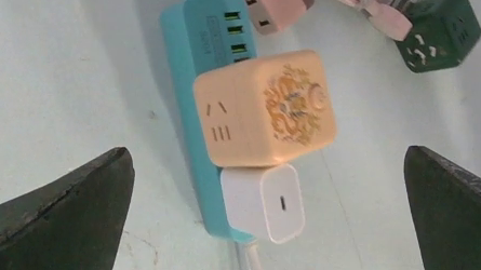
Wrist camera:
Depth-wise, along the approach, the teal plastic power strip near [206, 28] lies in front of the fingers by 5 inches.
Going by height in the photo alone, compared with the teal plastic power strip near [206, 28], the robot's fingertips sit lower.
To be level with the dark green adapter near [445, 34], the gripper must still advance 9 inches.
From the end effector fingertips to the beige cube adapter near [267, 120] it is 3 inches.
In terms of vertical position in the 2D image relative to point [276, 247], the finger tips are further up.
